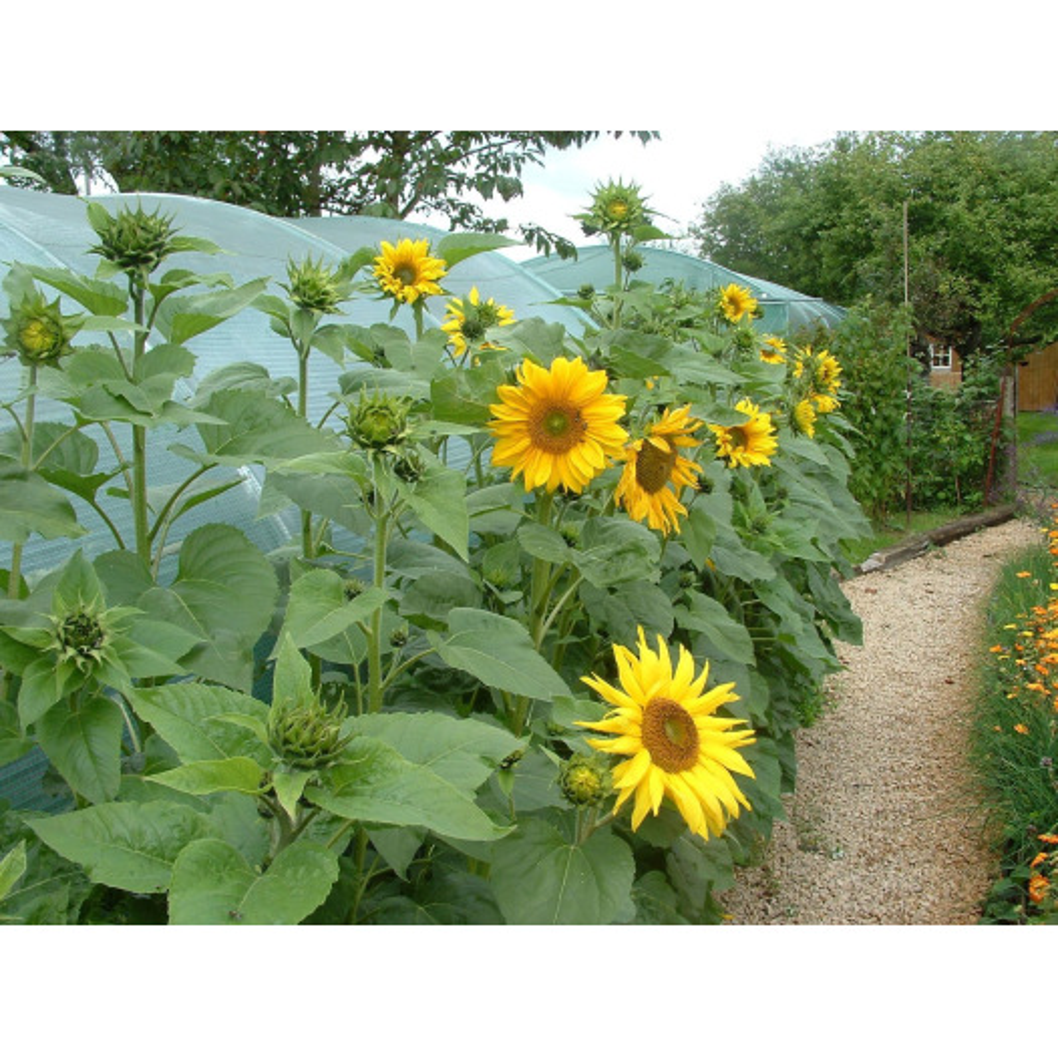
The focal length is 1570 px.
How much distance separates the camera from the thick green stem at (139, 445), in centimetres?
269.9 cm
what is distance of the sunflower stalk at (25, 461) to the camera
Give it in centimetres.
263.2 cm
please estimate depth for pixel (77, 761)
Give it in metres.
2.455 m
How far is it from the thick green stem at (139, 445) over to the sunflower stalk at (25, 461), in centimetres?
19.0 cm
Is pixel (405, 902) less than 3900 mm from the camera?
Yes
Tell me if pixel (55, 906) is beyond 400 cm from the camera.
No
